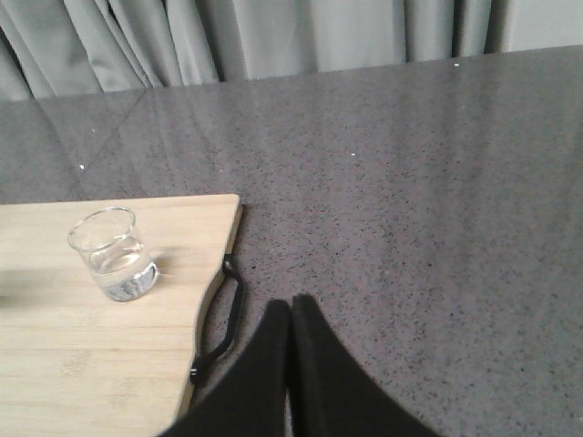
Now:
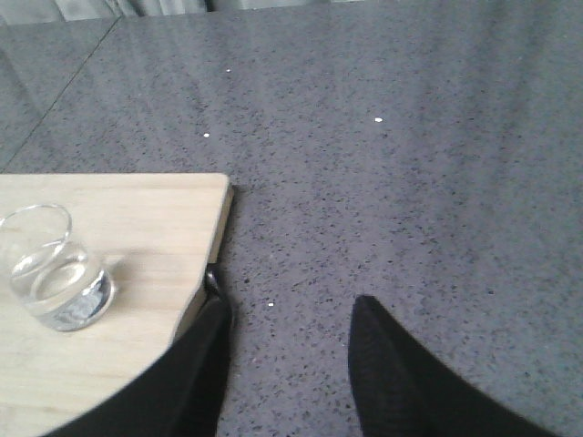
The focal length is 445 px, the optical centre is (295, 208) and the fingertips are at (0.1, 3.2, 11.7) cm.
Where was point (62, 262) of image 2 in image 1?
[122, 252]
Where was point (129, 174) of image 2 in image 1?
[163, 197]
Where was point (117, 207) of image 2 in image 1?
[156, 220]
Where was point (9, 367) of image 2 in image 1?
[83, 326]
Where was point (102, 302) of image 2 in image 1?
[149, 281]
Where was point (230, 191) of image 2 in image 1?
[240, 207]
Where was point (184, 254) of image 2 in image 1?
[207, 248]
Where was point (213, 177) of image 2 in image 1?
[228, 196]
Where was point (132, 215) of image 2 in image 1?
[168, 224]
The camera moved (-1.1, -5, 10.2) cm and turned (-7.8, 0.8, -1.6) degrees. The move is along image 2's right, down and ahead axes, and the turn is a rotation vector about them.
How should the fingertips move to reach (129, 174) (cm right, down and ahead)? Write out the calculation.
In image 1: (163, 197)
Lens distortion: small
Without the rotation = (163, 197) rotated by (7.8, -0.8, 1.6) degrees = (156, 132)
Parallax in y = 132 − 174 = -42 px
Pixels from centre = 132 − 208 = -76 px
Depth = (focal length × move down − pixels from centre × move ahead) / parallax = (445 × (-5) − (-76) × 10.2) / (-42) = (-2225 − (-775.2)) / (-42) = -1449.8 / (-42) = 34.5 cm
Right of the camera ≈ -12.7 cm
Down from the camera ≈ -2.6 cm
From the fingertips = (right, down, depth) − fingertips = (-12.7, -2.6, 34.5) − (0.1, 3.2, 11.7) = (-12.8, -5.8, 22.8) cm
Would the fingertips close on that exact spot? no
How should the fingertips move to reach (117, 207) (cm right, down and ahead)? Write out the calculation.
In image 1: (156, 220)
Lens distortion: small
Without the rotation = (156, 220) rotated by (7.8, -0.8, 1.6) degrees = (149, 155)
Parallax in y = 155 − 207 = -52 px
Pixels from centre = 155 − 208 = -53 px
Depth = (focal length × move down − pixels from centre × move ahead) / parallax = (445 × (-5) − (-53) × 10.2) / (-52) = (-2225 − (-540.6)) / (-52) = -1684.4 / (-52) = 32.4 cm
Right of the camera = (x − centre x) × depth / focal length = (117 − 295) × 32.4 / 445 = -13.0 cm
Down from the camera = (y − centre y) × depth / focal length = (207 − 208) × 32.4 / 445 = -0.1 cm
From the fingertips = (right, down, depth) − fingertips = (-13.0, -0.1, 32.4) − (0.1, 3.2, 11.7) = (-13.1, -3.3, 20.7) cm
Would the fingertips close on that exact spot? no
